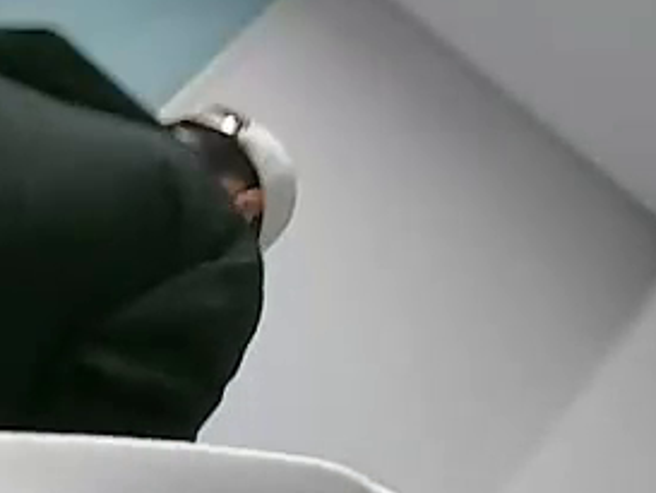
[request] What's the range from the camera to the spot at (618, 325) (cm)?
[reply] 226.6
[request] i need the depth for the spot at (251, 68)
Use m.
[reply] 2.409
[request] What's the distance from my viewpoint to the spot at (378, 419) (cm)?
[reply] 214.8
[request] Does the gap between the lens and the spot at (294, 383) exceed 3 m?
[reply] no
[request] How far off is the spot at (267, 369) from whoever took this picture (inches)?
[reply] 85.4
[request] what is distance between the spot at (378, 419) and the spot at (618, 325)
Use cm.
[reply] 56.2
